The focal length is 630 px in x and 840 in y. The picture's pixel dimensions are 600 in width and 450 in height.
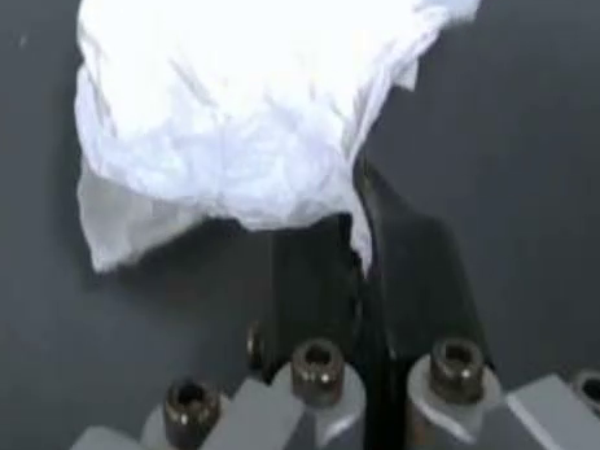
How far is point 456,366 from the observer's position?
0.091 metres

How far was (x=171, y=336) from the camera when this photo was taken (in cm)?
11.6

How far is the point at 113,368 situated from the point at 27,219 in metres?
0.031

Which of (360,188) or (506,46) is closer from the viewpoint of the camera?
(360,188)

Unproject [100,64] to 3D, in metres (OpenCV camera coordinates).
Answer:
(-0.042, -0.026, 0.132)

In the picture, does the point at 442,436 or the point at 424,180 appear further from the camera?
the point at 424,180

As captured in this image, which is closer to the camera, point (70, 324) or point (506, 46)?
point (70, 324)

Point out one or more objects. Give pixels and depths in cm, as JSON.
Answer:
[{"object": "crumpled white tissue", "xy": [239, 91], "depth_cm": 13.4}]

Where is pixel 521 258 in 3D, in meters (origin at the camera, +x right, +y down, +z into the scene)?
(0.046, 0.005, 0.132)

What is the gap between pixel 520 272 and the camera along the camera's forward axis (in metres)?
0.131

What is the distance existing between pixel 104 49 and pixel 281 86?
0.126 feet

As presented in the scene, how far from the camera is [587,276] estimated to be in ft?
0.433

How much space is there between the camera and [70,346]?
11.3 cm

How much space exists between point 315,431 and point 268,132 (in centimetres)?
5.8

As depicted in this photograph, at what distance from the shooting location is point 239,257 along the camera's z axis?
12.5 cm

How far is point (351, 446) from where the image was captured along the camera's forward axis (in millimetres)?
91

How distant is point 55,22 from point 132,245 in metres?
0.057

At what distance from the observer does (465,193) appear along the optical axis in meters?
0.139
